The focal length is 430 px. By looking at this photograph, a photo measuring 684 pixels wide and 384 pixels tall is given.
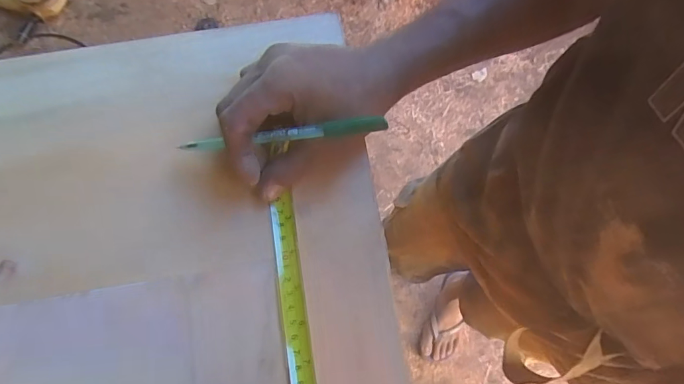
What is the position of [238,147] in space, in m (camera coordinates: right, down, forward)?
(-0.066, -0.029, 0.279)

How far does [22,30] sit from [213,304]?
1.687 metres

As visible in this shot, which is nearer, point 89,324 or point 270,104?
point 270,104

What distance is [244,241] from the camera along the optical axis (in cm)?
30.9

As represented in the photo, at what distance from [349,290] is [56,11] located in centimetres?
175.6

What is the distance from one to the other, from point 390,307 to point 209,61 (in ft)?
0.794

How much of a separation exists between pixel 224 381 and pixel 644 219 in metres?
0.278

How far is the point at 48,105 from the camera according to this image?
0.341 metres

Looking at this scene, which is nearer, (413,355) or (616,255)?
(616,255)

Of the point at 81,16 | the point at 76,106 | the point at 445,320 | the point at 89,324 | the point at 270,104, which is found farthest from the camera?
the point at 81,16

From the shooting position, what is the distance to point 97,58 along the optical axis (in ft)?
1.144

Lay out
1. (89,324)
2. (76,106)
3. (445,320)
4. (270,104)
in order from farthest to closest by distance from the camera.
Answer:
1. (445,320)
2. (76,106)
3. (89,324)
4. (270,104)

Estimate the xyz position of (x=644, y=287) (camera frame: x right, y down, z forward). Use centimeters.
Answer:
(18.4, 5.8, 26.4)

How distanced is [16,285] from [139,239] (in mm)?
87

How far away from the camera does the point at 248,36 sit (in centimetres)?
35.7

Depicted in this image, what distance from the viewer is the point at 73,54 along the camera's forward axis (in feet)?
1.142

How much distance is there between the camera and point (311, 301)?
12.00 inches

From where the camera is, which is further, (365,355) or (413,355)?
(413,355)

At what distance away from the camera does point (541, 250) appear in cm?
38.8

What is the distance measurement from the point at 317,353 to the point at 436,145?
133.1 centimetres

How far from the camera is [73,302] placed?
0.300m

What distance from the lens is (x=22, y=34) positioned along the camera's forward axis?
1.482m

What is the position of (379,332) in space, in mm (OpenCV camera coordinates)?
(26, 99, 305)
